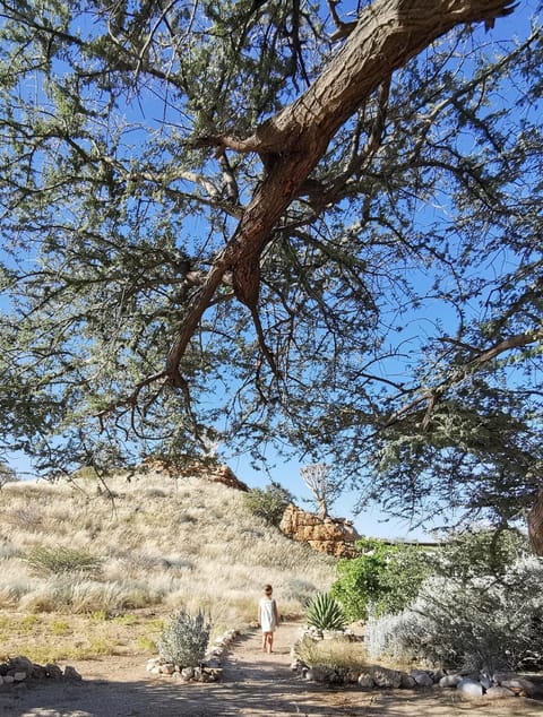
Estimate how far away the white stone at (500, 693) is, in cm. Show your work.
Edges: (485, 694), (514, 693)
Real size ≈ 38.2 cm
Size in pixels = √((514 − 485)² + (694 − 693)²) = 29 px
Focal length ≈ 600 px
Distance = focal length × real size / size in pixels = 600 × 38.2 / 29 = 790.3 cm
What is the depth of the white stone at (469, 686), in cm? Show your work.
Edges: (457, 688), (483, 688)
Real size ≈ 35.8 cm
Size in pixels = 483 − 457 = 26 px
Distance = focal length × real size / size in pixels = 600 × 35.8 / 26 = 826.2 cm
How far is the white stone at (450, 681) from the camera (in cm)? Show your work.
Edges: (439, 681), (460, 681)
Real size ≈ 30.7 cm
Size in pixels = 460 − 439 = 21 px
Distance = focal length × real size / size in pixels = 600 × 30.7 / 21 = 877.1 cm
